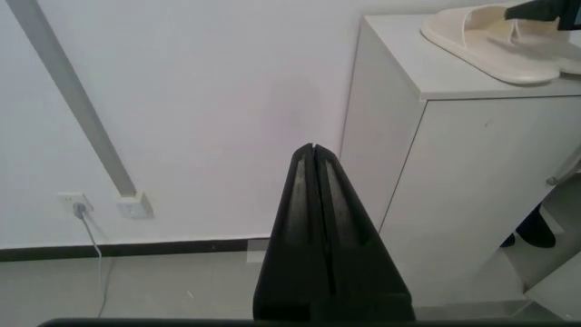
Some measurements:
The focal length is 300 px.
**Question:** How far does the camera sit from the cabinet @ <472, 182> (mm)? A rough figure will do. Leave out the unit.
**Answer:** 462

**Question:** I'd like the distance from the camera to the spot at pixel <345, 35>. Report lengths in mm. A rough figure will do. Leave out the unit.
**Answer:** 599

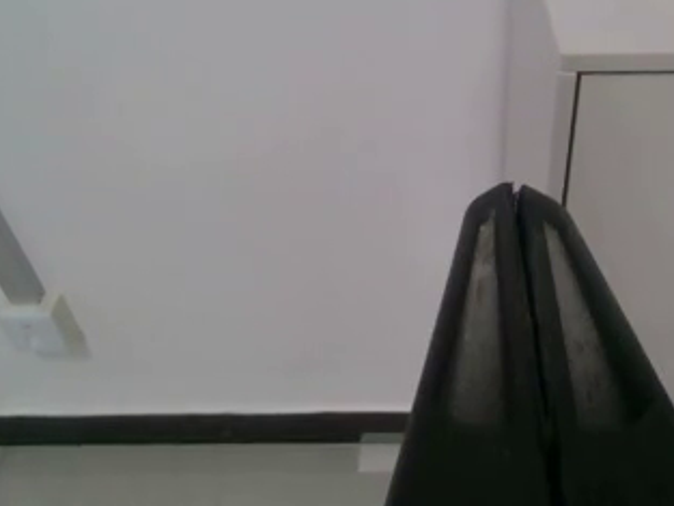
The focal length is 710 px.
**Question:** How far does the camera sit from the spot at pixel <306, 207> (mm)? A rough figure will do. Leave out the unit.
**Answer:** 832

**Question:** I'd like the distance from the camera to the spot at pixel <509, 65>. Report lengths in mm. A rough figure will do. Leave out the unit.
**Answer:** 676

